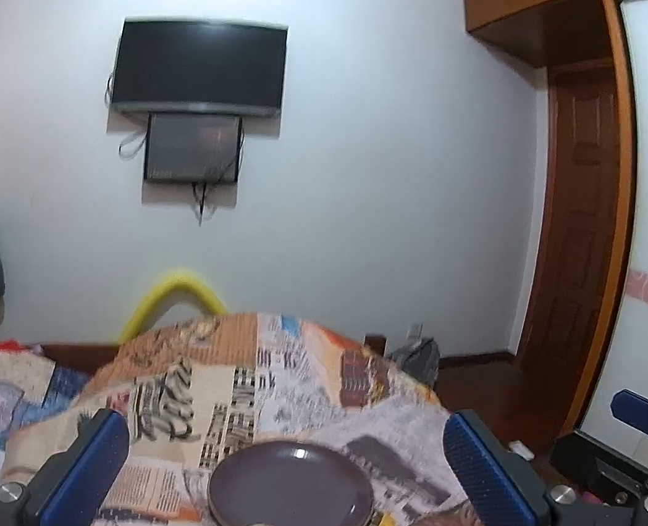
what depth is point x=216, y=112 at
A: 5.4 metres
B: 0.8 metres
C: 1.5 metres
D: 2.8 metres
C: 1.5 metres
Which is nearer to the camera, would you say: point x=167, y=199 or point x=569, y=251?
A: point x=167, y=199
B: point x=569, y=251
A: point x=167, y=199
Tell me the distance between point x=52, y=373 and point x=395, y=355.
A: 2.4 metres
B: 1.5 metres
B: 1.5 metres
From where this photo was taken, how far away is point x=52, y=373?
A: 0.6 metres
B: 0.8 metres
B: 0.8 metres
